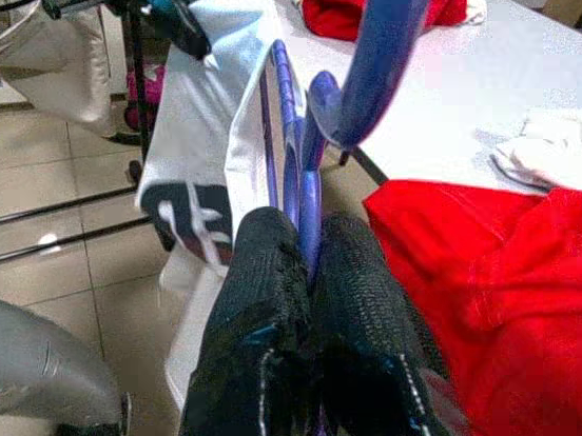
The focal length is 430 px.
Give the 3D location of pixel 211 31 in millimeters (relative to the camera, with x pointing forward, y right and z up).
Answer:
(258, -50, 116)

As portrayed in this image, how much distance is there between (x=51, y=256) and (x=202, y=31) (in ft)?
3.465

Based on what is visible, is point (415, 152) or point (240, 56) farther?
point (415, 152)

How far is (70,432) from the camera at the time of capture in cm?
52.4

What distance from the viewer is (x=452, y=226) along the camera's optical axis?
37.0 cm

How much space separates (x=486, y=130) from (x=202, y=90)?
1.243 feet

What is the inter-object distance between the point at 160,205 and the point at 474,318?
0.875 ft

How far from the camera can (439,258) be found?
35.8cm

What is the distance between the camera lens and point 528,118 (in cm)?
47.5

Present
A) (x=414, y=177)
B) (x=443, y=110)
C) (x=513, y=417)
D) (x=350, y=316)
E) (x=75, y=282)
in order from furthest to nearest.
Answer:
1. (x=75, y=282)
2. (x=443, y=110)
3. (x=414, y=177)
4. (x=513, y=417)
5. (x=350, y=316)

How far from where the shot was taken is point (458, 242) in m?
0.358

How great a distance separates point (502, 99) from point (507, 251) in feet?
1.107

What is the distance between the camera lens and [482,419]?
0.355m

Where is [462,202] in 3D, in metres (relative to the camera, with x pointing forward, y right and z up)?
(0.392, 0.154, 0.014)

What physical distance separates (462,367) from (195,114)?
0.298 metres

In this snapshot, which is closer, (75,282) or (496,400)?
(496,400)

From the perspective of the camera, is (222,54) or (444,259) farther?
(444,259)

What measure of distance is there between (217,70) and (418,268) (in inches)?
9.13

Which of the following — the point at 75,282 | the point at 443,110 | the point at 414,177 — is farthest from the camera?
the point at 75,282

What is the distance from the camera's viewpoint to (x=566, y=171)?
1.395 ft

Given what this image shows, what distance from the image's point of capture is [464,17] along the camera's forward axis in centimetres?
79.5

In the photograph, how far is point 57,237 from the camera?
1.178 meters

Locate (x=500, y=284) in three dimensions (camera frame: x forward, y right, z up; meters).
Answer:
(0.327, 0.155, -0.050)
